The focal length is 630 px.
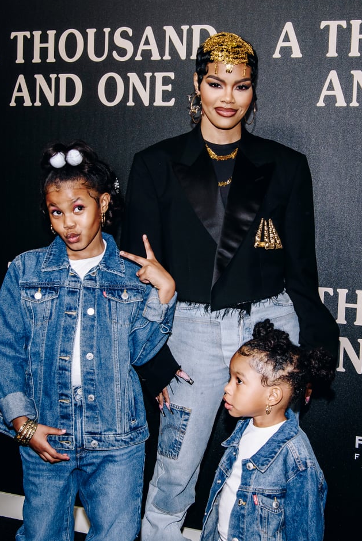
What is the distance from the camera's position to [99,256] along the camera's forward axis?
2.00 metres

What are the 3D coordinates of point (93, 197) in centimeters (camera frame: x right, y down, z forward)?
(-27, -22, 193)

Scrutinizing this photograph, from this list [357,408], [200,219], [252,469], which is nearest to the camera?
[252,469]

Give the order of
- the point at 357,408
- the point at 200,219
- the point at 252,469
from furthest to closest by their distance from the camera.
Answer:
the point at 357,408 → the point at 200,219 → the point at 252,469

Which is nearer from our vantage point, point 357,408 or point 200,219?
point 200,219

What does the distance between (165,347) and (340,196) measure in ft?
2.92

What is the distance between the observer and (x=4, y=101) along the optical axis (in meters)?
2.70

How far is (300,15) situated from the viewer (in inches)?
91.4

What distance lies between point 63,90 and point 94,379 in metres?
1.33

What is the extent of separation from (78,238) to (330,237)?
1007mm

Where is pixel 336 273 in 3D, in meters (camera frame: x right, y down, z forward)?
(0.60, 0.01, 2.42)

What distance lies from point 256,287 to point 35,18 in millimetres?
1506

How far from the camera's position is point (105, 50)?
2.56m

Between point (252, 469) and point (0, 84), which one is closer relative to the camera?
point (252, 469)

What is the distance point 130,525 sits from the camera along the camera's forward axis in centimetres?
192

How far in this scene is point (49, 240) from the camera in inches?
106

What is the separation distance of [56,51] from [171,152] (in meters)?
0.85

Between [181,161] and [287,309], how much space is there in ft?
1.98

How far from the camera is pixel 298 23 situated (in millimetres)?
2327

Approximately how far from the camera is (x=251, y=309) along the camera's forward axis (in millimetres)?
2059

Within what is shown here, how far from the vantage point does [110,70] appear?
256 cm

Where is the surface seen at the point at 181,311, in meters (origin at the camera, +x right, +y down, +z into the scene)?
(0.00, 0.14, 2.10)

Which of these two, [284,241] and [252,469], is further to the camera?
[284,241]
